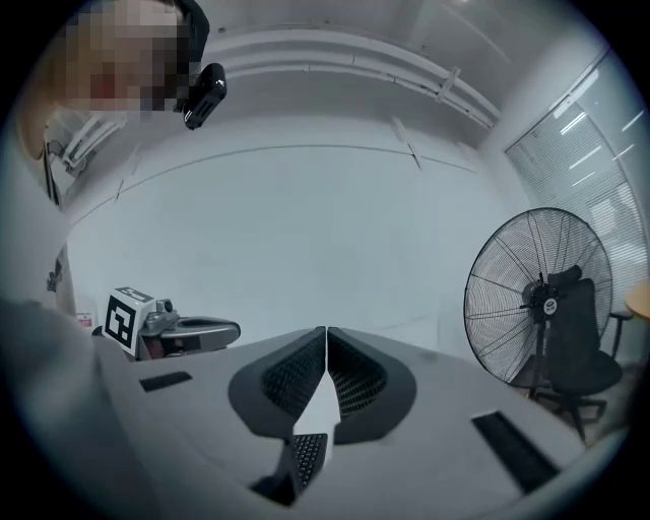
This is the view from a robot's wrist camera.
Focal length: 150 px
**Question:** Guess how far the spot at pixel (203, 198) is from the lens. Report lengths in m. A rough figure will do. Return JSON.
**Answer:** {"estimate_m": 0.68}

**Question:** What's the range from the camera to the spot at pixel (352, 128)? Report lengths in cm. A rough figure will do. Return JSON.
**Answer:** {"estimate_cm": 96}

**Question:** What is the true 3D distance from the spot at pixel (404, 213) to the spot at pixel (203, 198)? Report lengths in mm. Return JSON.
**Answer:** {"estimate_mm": 1139}

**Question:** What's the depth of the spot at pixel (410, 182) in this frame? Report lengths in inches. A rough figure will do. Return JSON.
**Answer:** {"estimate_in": 35}

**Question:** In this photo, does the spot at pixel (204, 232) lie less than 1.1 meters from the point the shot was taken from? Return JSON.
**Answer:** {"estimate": true}

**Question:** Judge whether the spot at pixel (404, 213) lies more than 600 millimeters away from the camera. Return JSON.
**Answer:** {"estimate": true}

